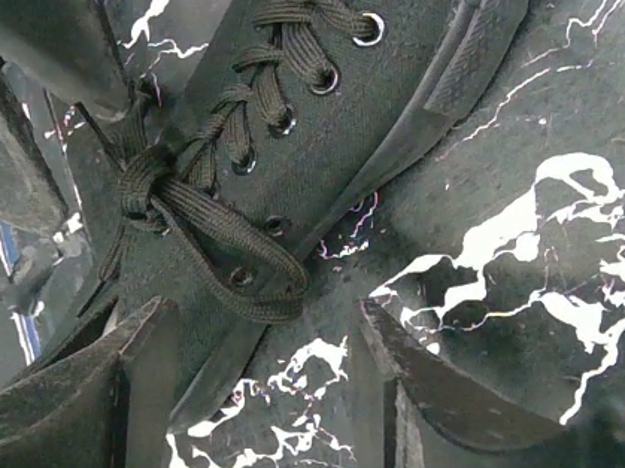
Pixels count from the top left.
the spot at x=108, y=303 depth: 0.218 m
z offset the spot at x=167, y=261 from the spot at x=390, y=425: 0.108 m
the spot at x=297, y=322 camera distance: 0.235 m
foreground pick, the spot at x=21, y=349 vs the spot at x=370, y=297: the spot at x=370, y=297
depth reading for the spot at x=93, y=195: 0.309 m
